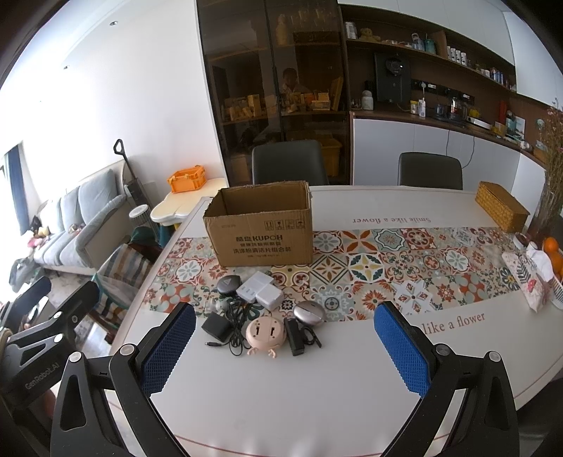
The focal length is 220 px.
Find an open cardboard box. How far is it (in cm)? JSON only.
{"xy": [262, 229], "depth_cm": 45.2}
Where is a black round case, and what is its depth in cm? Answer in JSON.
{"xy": [229, 284], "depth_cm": 45.6}
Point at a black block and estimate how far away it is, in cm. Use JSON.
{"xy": [295, 336], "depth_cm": 34.7}
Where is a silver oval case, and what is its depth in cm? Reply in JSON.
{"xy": [310, 312], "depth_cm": 37.9}
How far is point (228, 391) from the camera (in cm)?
29.7
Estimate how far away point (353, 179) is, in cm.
126.1
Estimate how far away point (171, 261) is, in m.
0.579
